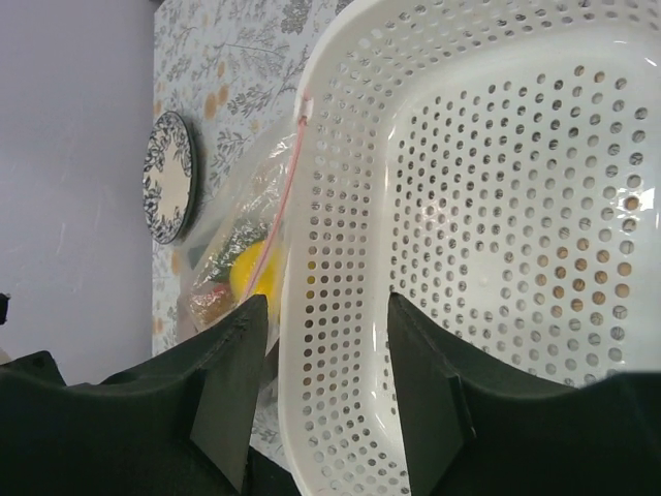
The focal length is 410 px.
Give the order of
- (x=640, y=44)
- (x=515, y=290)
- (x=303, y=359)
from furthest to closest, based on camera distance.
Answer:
(x=303, y=359) > (x=515, y=290) > (x=640, y=44)

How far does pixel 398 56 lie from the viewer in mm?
288

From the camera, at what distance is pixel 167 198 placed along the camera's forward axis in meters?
0.694

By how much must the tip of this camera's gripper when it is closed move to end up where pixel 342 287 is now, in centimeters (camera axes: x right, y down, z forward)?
(1.1, 1.1, 19.7)

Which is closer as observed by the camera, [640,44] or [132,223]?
[640,44]

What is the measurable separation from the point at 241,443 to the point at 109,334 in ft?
2.540

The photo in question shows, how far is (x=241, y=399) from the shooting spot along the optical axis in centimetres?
10.7

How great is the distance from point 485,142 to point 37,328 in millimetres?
764

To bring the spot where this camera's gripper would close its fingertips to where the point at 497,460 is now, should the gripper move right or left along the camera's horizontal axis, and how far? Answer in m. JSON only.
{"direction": "right", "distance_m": 0.025}

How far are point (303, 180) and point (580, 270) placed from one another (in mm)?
193

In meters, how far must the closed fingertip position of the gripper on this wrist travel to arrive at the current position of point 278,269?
0.175

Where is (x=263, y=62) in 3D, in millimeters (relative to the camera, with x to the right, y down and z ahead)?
(-81, -231, 490)

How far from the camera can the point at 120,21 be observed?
75.7 centimetres

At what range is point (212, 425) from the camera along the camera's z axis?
3.22 inches

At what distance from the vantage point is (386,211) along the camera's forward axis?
343 millimetres

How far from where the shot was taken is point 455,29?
0.255 meters

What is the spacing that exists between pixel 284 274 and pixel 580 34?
24.5cm

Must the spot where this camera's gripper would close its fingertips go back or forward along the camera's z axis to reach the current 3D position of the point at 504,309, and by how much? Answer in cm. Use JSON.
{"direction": "forward", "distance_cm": 12.3}

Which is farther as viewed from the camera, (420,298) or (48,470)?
(420,298)

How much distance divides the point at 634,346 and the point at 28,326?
2.705 ft

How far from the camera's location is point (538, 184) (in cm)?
25.2

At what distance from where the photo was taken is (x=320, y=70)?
288 millimetres

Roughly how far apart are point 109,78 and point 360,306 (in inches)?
27.44

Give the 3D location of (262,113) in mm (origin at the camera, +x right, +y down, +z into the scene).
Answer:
(-83, -169, 492)

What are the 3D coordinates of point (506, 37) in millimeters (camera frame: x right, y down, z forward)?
(111, -136, 254)

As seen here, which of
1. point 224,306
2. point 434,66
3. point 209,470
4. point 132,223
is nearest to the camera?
point 209,470

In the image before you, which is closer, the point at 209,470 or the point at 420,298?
the point at 209,470
